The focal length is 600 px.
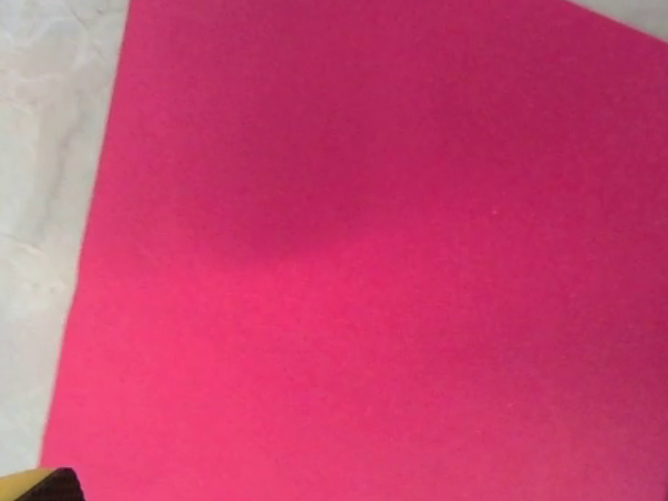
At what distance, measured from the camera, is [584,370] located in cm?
9.2

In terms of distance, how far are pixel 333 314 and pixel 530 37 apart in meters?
0.058

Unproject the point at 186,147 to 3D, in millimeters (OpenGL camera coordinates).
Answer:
(-29, 20, -119)

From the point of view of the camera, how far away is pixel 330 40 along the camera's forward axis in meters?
0.099

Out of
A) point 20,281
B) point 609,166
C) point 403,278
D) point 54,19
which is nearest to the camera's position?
point 609,166

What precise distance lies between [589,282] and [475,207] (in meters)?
0.021

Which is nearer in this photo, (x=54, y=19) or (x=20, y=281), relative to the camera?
(x=54, y=19)

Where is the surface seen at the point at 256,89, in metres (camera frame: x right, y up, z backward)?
(-0.014, 0.028, -0.108)

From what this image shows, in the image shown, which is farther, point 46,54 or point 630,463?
point 46,54

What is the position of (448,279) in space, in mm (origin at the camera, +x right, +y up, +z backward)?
(19, -5, -100)

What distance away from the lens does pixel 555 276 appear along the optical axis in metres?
0.091

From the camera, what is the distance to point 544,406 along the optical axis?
0.097m

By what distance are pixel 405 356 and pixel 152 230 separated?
60 millimetres

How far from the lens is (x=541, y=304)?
9.3 centimetres

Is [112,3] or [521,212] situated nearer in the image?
[521,212]

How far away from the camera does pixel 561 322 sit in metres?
0.092

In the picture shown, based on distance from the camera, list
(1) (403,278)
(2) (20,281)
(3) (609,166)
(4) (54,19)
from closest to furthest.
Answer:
(3) (609,166) < (1) (403,278) < (4) (54,19) < (2) (20,281)

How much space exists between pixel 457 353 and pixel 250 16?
0.068m

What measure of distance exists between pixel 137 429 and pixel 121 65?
3.38 inches

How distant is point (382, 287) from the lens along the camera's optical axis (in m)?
0.106

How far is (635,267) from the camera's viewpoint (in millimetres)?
85

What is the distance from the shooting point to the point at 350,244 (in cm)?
10.7

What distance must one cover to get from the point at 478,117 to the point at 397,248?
2.6cm
